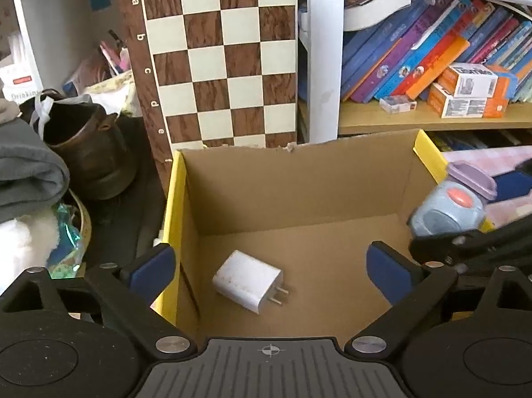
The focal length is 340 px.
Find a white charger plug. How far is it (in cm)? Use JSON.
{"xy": [245, 279], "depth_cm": 28.4}
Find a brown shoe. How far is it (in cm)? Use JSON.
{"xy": [85, 136], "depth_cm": 28.9}
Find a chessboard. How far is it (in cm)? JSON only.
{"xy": [210, 20], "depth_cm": 25.1}
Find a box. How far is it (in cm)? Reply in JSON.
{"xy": [462, 79], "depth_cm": 44.0}
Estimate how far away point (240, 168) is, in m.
0.306
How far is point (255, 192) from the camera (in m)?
0.326
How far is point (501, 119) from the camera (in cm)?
48.7
